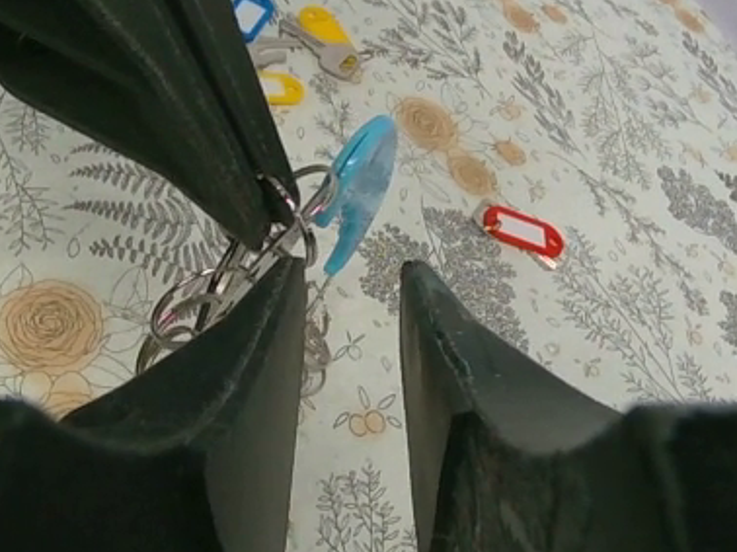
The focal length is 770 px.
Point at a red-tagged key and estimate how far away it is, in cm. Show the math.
Pixel: (509, 225)
Edge pixels: (480, 214), (562, 247)
Size in pixels = sqrt((562 - 480)^2 + (247 - 214)^2) = 88 px
Physical size ≈ 5.0 cm
Distance from the camera = focal length * physical size / size in pixels = 770 * 5.0 / 88 = 43.8 cm
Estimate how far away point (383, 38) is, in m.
0.475
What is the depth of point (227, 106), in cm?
14.8
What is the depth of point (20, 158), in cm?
32.6
